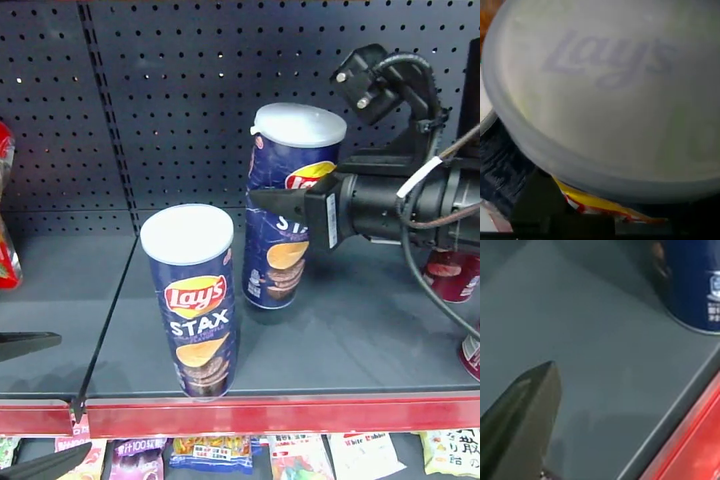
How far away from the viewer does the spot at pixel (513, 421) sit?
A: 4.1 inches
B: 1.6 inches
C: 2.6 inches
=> A
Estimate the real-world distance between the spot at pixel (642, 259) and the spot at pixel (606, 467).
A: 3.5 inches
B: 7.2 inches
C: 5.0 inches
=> C
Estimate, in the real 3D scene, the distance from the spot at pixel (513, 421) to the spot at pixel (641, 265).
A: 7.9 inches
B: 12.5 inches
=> A
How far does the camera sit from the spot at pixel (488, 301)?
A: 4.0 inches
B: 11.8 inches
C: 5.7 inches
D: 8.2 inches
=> B
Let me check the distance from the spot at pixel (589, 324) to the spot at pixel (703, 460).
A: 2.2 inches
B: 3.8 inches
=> B
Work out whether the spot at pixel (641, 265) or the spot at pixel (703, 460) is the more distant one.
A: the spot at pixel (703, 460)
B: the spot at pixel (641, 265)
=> B
